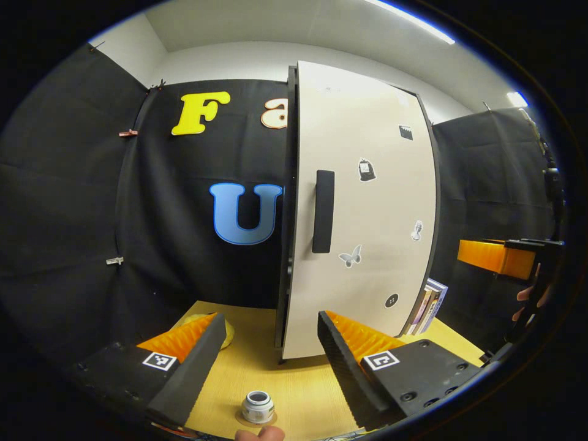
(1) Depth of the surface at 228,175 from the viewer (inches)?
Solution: 31.6in.
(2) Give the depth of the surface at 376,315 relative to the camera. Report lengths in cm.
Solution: 38.2cm.
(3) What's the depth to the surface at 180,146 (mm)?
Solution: 750mm.
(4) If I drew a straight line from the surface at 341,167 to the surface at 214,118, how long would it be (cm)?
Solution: 79.0cm.
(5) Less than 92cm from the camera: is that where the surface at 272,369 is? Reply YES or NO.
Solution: YES.
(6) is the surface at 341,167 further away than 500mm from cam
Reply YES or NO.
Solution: NO.
